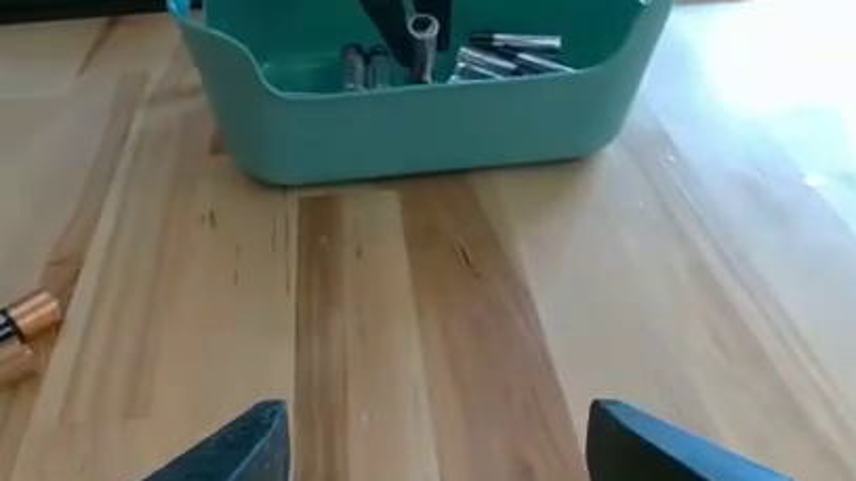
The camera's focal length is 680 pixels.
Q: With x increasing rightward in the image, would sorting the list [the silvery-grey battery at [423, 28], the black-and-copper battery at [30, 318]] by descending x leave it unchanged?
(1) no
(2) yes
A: (2) yes
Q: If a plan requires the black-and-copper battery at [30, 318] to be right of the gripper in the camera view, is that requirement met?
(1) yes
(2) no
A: (2) no
